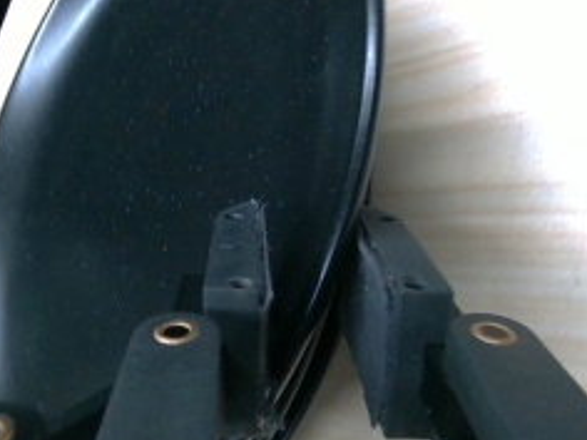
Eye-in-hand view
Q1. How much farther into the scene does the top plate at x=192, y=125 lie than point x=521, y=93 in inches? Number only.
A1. 1.5

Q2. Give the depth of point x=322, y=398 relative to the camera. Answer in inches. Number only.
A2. 5.9

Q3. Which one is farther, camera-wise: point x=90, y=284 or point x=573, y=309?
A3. point x=90, y=284

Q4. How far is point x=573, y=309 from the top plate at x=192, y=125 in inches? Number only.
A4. 4.8

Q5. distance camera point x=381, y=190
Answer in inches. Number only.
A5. 6.2

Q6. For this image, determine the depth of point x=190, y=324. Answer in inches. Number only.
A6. 2.8

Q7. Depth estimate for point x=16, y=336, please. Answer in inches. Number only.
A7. 8.1

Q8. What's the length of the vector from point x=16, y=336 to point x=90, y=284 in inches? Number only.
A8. 1.7

